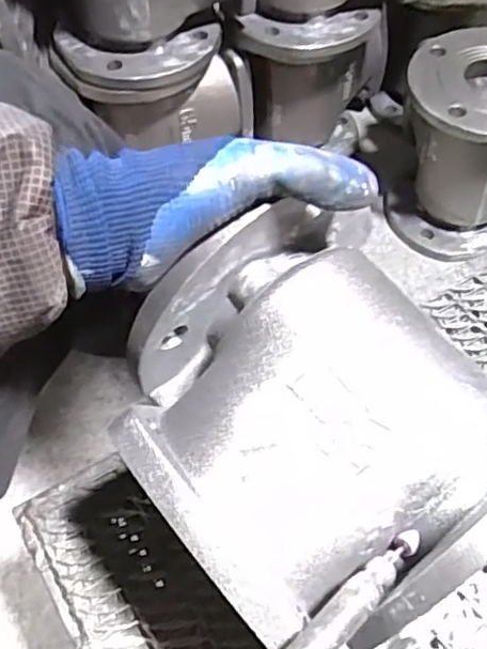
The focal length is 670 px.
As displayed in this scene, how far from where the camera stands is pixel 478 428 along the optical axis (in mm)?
310

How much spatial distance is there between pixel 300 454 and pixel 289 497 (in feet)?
0.066

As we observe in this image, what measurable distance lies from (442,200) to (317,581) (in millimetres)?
596

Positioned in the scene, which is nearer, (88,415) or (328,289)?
(328,289)

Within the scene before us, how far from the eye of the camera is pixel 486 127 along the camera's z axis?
0.667 m

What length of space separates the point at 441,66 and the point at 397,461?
0.566 m

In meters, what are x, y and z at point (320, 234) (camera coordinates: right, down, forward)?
(0.044, -0.051, 0.384)

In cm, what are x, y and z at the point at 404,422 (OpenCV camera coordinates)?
(7.5, 4.6, 30.8)

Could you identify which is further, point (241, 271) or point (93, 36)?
point (93, 36)

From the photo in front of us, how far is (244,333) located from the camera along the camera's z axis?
34.7 centimetres

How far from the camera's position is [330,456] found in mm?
305

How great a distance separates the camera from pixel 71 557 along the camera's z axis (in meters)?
0.439

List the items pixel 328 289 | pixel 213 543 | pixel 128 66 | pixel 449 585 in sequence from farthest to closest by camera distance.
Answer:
pixel 128 66 > pixel 328 289 > pixel 213 543 > pixel 449 585

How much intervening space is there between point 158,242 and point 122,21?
0.477 m

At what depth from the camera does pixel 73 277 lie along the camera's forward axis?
0.999 ft

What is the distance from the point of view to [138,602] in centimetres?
42.3

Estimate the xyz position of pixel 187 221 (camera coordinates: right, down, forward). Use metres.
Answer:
(-0.025, -0.046, 0.308)

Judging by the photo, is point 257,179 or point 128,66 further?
point 128,66

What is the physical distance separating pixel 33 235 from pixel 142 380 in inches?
4.93

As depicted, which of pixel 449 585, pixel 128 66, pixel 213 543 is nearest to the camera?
pixel 449 585

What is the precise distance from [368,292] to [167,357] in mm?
117

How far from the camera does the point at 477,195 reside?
0.763m

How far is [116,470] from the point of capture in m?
0.472
